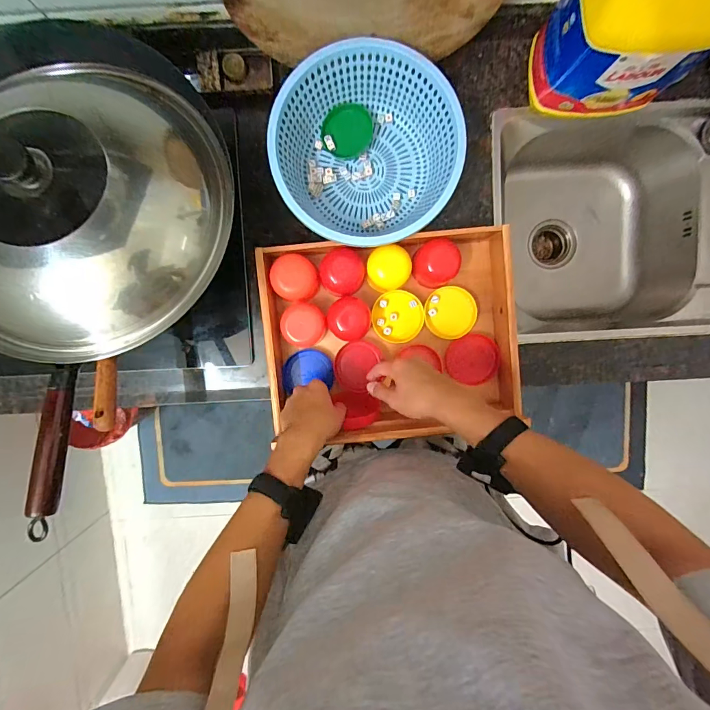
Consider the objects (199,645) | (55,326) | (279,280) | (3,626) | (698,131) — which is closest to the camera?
(199,645)

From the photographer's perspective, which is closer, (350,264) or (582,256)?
(350,264)

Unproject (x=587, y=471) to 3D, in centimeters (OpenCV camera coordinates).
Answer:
(23.5, 11.8, 39.4)

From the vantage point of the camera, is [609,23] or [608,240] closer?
[609,23]

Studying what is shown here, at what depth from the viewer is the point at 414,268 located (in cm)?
64.1

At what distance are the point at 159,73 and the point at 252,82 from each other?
0.141 m

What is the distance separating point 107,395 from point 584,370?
75.1cm

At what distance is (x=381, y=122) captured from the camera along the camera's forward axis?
0.629 m

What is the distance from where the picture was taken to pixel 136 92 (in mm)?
478

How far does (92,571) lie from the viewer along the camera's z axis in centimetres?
139.1

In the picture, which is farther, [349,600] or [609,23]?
[609,23]

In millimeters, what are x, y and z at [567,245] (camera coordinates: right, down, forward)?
(488, -251, 896)

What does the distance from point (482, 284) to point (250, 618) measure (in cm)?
58.2

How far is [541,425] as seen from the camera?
1558 millimetres

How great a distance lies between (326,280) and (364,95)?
0.292m

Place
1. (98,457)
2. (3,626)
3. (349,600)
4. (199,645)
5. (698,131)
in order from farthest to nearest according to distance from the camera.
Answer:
(98,457), (3,626), (698,131), (199,645), (349,600)

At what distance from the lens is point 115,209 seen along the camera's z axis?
43.6 cm

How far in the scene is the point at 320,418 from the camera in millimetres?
519

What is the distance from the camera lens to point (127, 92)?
1.551 feet

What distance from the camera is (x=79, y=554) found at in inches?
52.37

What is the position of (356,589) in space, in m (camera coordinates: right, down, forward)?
(0.001, 0.191, 0.317)

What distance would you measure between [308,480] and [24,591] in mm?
1088

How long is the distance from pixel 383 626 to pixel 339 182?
61.9cm
